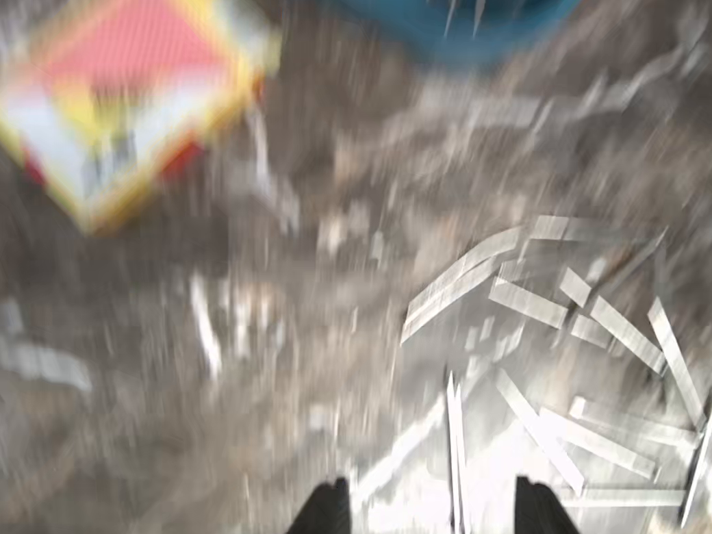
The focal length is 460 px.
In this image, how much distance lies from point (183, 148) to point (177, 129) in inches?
0.61

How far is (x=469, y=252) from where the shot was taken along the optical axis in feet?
0.741

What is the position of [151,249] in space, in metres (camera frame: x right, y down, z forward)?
(-0.091, -0.008, 0.231)

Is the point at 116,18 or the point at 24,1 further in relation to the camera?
the point at 24,1

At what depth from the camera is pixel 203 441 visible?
0.760 ft

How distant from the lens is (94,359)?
0.764ft

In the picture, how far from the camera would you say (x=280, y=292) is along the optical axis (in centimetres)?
23.0

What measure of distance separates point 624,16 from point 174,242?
0.253 metres

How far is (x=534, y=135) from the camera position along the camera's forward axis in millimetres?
224

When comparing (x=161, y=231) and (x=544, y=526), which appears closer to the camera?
(x=544, y=526)

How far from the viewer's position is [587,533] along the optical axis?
225mm

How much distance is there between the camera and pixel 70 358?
0.765 feet

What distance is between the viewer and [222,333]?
0.231m

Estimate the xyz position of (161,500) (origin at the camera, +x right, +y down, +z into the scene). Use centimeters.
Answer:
(-8.4, 9.8, 23.3)

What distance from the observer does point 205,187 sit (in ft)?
0.755

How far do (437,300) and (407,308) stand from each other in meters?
0.015

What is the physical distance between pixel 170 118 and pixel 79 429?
0.444 ft

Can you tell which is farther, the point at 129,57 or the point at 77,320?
the point at 77,320

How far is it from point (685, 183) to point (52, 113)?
301 mm

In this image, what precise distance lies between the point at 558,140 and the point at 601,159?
25 millimetres

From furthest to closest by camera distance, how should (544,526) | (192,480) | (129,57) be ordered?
(192,480) > (129,57) > (544,526)

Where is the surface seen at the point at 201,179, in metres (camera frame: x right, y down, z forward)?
(-0.070, -0.039, 0.230)

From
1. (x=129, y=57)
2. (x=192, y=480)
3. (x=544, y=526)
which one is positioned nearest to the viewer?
(x=544, y=526)
